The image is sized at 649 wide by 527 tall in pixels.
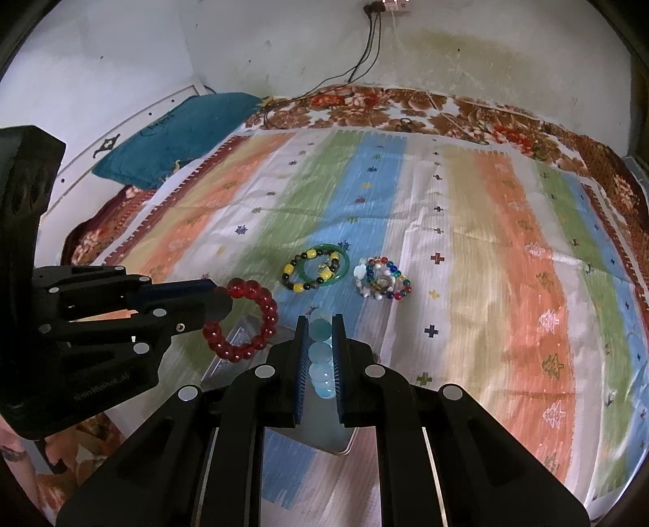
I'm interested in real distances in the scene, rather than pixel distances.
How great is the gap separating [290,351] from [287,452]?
18.2cm

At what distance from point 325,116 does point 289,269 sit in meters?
0.662

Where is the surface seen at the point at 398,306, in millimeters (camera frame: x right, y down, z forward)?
(90, 50, 289)

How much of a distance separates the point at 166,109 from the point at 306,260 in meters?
1.081

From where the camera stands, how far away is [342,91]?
0.807 meters

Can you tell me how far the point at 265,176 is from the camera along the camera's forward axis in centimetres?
54.1

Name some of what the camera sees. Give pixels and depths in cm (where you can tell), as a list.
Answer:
- shallow silver metal tray (318, 424)
- teal pillow (175, 134): 65.3 cm

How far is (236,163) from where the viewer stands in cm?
62.2

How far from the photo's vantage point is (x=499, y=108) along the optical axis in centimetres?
60.2

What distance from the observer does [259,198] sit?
48.5 centimetres

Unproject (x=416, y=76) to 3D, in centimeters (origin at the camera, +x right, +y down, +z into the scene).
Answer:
(34.0, -69.0, 67.5)

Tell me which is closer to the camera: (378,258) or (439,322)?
(439,322)

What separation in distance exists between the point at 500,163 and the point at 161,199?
0.917 meters

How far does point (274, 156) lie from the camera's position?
1.969ft

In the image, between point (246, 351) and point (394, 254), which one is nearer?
point (246, 351)

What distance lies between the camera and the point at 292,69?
799 mm

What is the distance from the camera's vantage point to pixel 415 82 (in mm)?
696
